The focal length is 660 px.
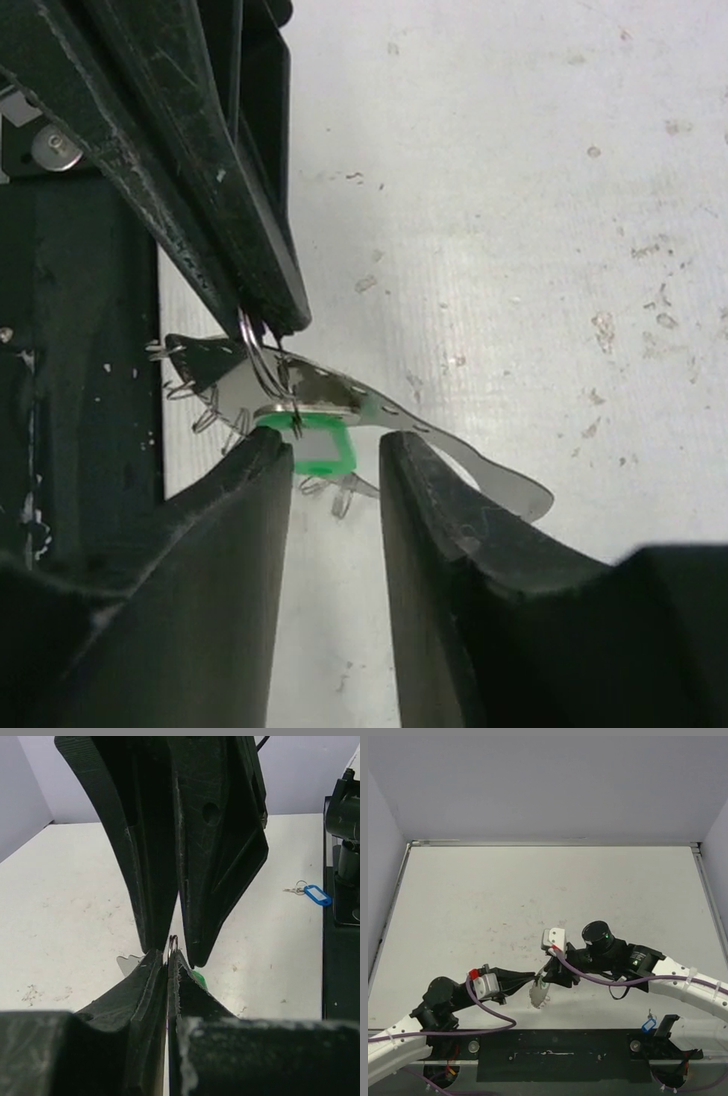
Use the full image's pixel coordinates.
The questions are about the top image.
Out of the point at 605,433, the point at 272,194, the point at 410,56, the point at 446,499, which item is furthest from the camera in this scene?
the point at 410,56

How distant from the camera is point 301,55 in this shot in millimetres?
376

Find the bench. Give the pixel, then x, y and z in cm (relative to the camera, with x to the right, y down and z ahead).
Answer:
[693,229], at (17.3, -7.1, 34.9)

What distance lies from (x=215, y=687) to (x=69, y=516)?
11.18 inches

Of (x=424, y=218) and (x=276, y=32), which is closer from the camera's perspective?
(x=276, y=32)

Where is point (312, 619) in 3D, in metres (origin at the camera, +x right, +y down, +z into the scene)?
(-0.024, 0.119, 0.306)

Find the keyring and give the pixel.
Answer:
(263, 364)

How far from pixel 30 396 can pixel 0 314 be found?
0.048 metres

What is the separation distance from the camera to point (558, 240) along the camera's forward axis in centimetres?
34.8

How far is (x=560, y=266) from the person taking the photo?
0.345 meters

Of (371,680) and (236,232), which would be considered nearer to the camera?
(236,232)

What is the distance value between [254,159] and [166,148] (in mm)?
27

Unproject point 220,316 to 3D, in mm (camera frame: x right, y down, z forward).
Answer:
(-27, -9, 124)

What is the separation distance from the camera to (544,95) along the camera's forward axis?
0.369m

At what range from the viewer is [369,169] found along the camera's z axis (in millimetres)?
359

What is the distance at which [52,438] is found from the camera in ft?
1.068

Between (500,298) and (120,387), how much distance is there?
20.0cm

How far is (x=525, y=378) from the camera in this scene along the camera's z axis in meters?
0.332

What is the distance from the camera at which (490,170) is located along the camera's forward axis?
35.8 centimetres
